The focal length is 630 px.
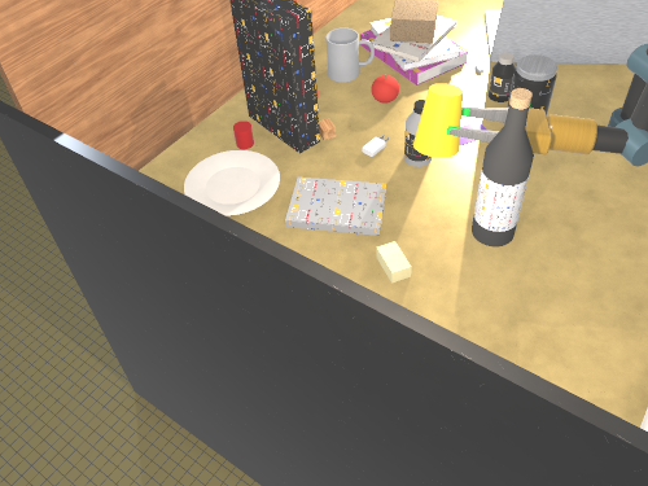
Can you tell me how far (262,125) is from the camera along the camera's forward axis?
1408 mm

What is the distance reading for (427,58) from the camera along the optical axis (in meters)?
1.471

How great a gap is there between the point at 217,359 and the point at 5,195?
1.512 meters

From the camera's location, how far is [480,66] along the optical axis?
1502 millimetres

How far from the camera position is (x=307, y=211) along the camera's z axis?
119.9 centimetres

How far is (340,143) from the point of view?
135.9cm

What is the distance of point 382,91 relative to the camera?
1405 mm

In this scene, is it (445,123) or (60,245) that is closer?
(445,123)

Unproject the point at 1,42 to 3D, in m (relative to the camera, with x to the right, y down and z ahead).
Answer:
(-0.555, -0.346, 1.066)

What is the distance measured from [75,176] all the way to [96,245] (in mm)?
183

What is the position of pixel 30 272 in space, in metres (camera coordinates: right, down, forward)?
(-0.924, 0.094, 1.976)

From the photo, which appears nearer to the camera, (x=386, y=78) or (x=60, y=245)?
(x=60, y=245)

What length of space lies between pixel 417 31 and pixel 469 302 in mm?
723

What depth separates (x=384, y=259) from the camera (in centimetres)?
109.8

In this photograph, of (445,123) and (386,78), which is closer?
(445,123)

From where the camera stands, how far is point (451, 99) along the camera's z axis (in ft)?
3.536

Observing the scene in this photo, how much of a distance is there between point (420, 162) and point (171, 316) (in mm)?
576
